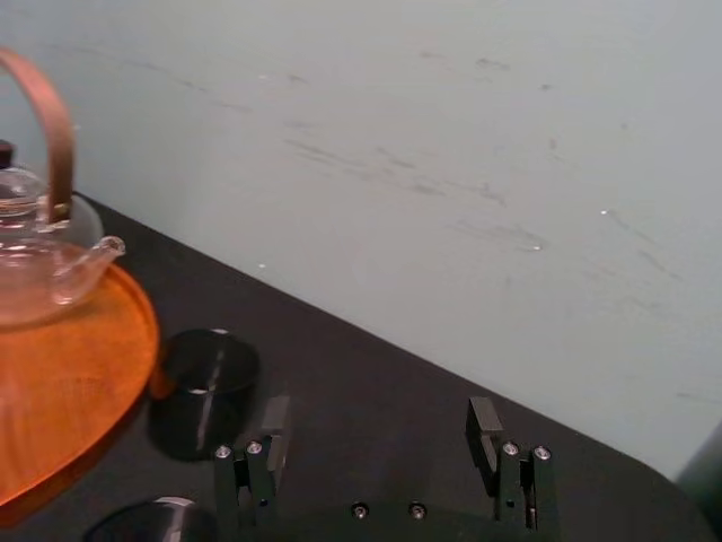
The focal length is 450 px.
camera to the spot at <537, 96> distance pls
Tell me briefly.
The estimated depth of the spot at <537, 96> from the camera is 38.1 centimetres.
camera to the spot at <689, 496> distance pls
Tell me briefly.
The estimated depth of the spot at <689, 496> from the camera is 43.8 centimetres.
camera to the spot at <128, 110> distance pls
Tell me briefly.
The estimated depth of the spot at <128, 110> from the camera is 52.1 centimetres.
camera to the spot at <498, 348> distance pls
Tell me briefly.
The estimated depth of the spot at <498, 348> from the camera is 46.4 centimetres.
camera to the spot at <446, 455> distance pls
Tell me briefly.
The estimated depth of the spot at <446, 455> from the camera is 36.5 centimetres.
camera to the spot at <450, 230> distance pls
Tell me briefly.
The estimated depth of the spot at <450, 230> from the camera is 44.3 centimetres.
